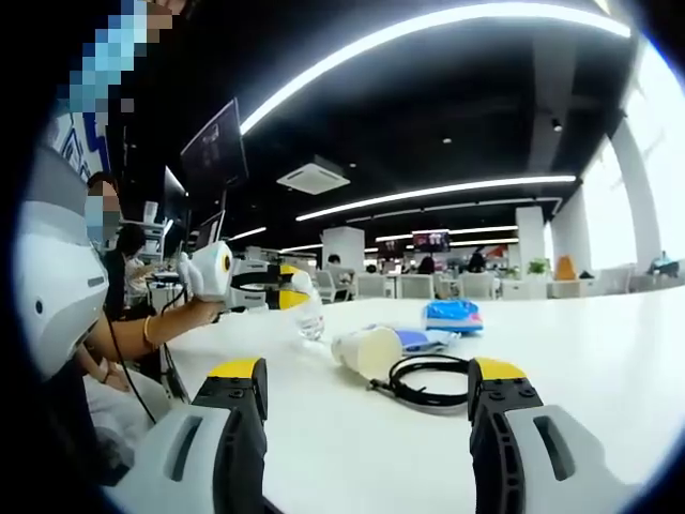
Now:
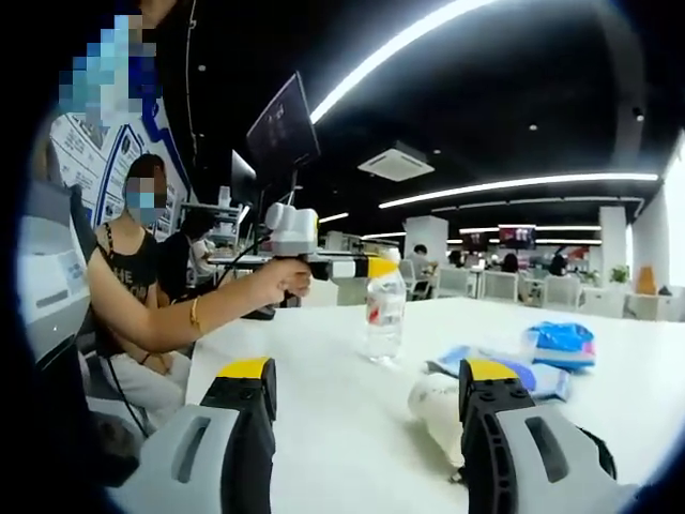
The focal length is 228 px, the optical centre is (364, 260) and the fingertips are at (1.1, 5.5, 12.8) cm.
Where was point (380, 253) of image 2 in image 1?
[299, 266]
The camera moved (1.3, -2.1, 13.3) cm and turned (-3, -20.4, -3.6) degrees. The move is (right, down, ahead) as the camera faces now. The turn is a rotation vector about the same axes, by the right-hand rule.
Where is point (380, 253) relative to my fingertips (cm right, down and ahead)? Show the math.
In image 1: (299, 266)
Lens distortion: small
Corrected for the turn = (299, 266) rotated by (3, 20.4, 3.6) degrees = (382, 253)
Parallax in x = 382 − 380 = 2 px, too small to triangulate
Depth ≈ 35.5 cm
Right of the camera = (x − centre x) × depth ÷ focal length = (380 − 364) × 35.5 ÷ 228 = 2.5 cm
Down from the camera = (y − centre y) × depth ÷ focal length = (253 − 260) × 35.5 ÷ 228 = -1.1 cm
Offset = (right, down, depth) − fingertips = (2.5, -1.1, 35.5) − (1.1, 5.5, 12.8) = (1.4, -6.6, 22.7) cm
Would closing now pinch that exact spot? no
